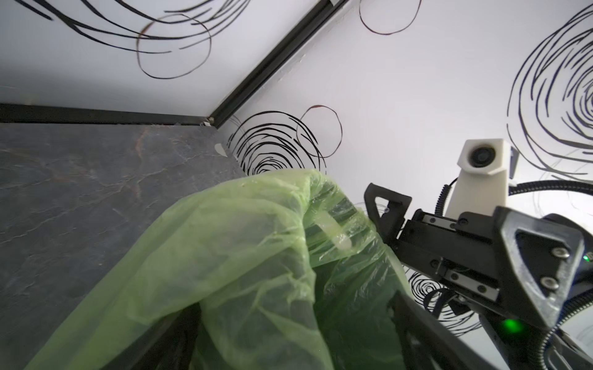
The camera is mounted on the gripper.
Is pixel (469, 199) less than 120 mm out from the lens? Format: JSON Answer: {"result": false}
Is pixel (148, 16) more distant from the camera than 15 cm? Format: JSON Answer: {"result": true}
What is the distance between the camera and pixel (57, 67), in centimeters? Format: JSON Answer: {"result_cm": 24.1}
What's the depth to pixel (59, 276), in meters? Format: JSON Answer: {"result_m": 0.193}
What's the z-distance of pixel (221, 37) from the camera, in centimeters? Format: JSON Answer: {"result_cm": 36.1}
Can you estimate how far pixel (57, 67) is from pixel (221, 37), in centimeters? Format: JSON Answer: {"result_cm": 22.3}
